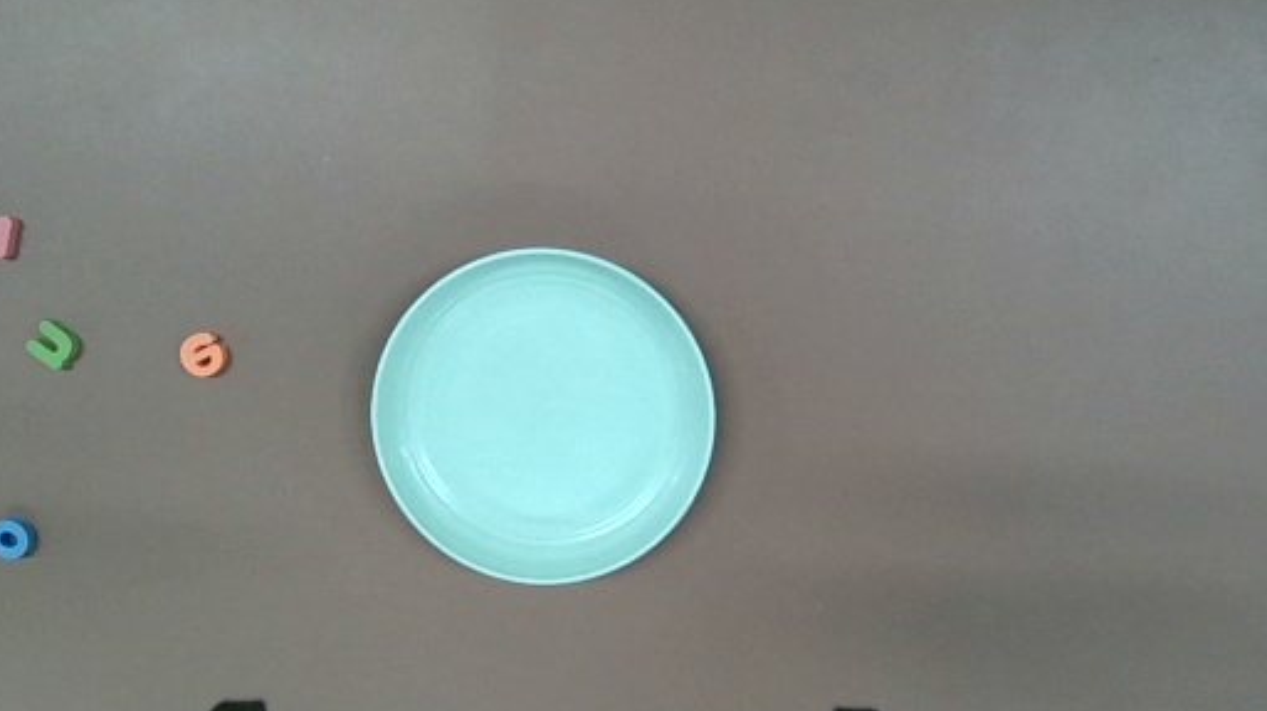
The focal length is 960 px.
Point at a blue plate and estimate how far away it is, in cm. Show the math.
Pixel: (542, 383)
Opposite edges: (422, 296), (663, 537)
Span in pixels = √((663 - 422)² + (537 - 296)²) = 341 px
True span ≈ 19.9 cm
Distance = focal length · true span / span in pixels = 960 · 19.9 / 341 = 56.0 cm
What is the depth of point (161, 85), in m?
0.550
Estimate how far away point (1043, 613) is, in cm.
59.7
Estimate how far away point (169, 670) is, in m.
0.610
